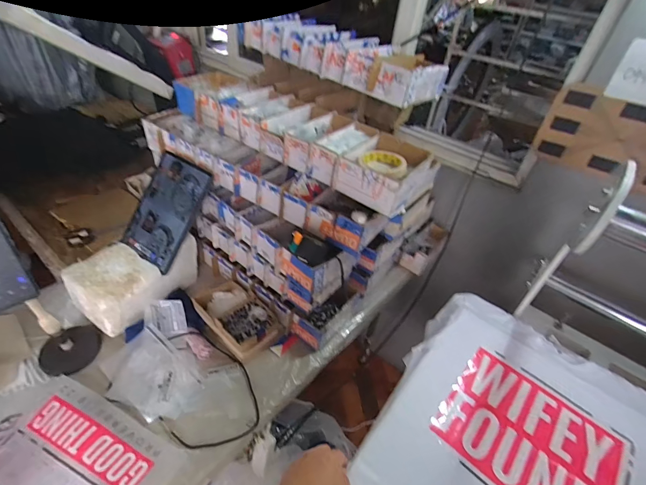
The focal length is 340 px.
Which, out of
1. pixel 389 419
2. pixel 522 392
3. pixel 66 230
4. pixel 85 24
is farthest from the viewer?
pixel 85 24

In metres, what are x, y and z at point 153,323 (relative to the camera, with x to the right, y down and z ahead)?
(-0.369, 0.175, 0.741)

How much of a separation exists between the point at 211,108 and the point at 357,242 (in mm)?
479

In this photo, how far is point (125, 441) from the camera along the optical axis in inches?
23.54

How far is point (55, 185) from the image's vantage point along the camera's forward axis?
1201mm

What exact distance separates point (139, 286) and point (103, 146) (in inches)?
36.70

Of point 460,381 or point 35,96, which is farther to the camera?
point 35,96

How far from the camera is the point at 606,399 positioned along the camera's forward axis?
0.60 metres

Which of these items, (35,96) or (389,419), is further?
(35,96)

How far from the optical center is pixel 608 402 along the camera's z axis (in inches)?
23.66

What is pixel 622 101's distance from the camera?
2.195ft

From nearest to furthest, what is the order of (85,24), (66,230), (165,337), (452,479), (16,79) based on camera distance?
(452,479) → (165,337) → (66,230) → (85,24) → (16,79)

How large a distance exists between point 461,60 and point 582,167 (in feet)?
1.57

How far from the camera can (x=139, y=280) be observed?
73.1 centimetres

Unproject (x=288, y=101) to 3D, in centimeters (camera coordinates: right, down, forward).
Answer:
(-8.3, -34.5, 83.6)

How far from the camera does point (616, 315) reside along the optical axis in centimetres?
70.0

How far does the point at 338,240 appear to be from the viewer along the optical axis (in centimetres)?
66.2

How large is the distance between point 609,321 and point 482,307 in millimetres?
261

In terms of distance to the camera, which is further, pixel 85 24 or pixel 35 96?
pixel 35 96

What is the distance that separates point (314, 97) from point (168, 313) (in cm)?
60.7

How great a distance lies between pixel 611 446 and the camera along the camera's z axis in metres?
0.55

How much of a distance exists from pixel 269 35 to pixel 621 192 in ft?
2.85

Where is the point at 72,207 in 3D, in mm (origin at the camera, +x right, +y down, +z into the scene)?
(-808, -113, 1099)
